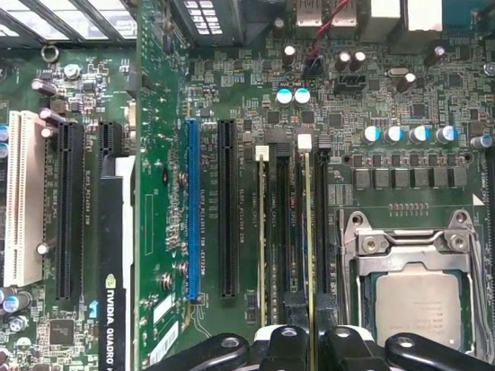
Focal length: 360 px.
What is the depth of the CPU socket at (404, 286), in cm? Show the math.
Actual span: about 7.4 cm
Opposite edges: (345, 287), (484, 285)
Apparent span = sqrt((484 - 345)^2 + (287 - 285)^2) = 139 px
Distance = focal length * actual span / apparent span = 360 * 7.4 / 139 = 19.2 cm
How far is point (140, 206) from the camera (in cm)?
12.0
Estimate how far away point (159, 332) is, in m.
0.134
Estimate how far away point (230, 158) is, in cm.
18.4
